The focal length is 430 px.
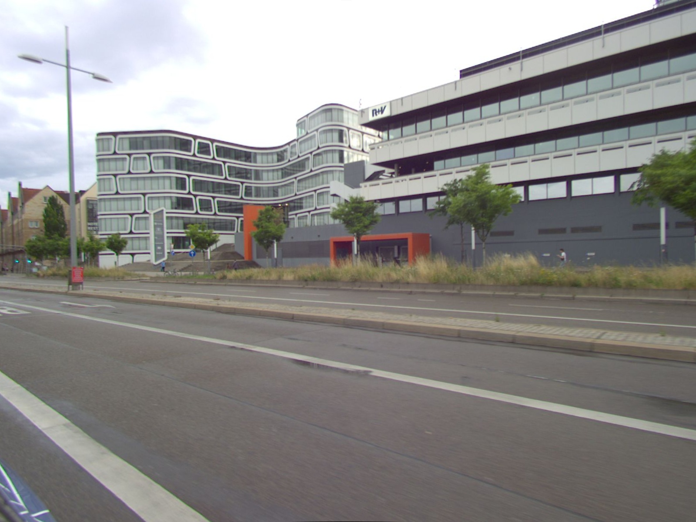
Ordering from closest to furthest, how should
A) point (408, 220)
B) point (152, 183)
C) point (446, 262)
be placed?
point (446, 262), point (408, 220), point (152, 183)

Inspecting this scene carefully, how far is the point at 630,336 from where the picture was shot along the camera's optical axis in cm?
691

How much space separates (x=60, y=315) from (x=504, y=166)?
36172mm

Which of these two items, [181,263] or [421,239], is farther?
[181,263]

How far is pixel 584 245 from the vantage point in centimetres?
3656

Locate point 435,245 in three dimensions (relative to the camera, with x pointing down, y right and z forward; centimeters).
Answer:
(-155, 923, 4594)

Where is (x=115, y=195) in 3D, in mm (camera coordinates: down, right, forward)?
(-11601, -42363, 79009)

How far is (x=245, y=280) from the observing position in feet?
108

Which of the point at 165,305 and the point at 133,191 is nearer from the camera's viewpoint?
the point at 165,305

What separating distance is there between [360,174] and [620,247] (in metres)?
32.3

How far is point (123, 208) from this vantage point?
7911 centimetres

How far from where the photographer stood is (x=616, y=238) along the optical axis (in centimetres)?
3502

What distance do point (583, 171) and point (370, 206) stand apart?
62.3 ft

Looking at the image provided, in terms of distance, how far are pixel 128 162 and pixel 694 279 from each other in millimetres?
84105

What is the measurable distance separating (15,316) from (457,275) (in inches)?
705

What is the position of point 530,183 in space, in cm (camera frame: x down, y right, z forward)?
(-702, 1691, 4025)

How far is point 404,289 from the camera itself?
74.1 feet

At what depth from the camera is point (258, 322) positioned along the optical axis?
10525 mm

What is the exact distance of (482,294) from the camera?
1953 centimetres

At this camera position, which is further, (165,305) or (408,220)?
(408,220)

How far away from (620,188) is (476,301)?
26.0m

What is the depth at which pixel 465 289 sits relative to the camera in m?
20.9

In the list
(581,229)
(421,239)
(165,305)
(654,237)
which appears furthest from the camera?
(421,239)
